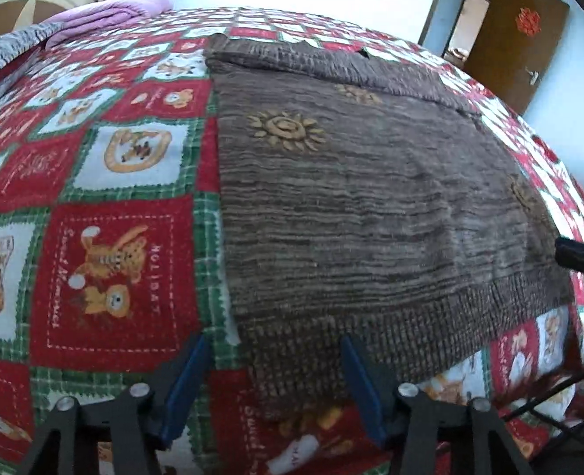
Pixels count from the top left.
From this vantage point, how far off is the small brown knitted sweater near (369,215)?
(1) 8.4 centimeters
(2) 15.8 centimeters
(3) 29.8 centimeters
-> 2
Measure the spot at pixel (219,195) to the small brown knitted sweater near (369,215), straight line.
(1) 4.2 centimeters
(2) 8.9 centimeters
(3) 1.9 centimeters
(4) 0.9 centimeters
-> 2
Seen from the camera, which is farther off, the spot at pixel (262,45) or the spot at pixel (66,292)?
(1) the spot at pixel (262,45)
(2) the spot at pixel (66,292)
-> 1
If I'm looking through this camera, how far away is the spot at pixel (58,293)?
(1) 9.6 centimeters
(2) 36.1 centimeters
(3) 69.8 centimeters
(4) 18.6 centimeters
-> 1
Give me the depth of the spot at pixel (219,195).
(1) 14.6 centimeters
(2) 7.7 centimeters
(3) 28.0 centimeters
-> 1
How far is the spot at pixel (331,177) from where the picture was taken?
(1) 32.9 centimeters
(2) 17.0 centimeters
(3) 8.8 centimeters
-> 2
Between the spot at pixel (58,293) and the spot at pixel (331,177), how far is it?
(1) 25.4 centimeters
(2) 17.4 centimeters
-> 2
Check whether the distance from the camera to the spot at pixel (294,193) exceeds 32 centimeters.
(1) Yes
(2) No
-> 2
